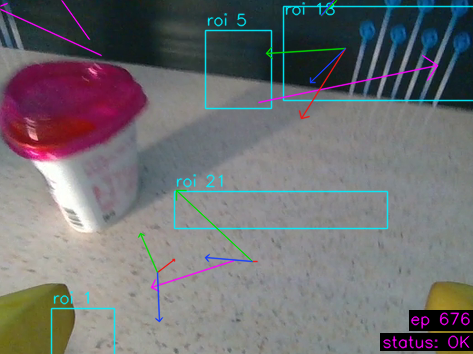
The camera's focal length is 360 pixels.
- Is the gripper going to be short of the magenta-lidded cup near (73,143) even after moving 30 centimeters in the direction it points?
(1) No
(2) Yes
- 1
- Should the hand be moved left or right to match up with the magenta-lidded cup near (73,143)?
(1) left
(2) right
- 1
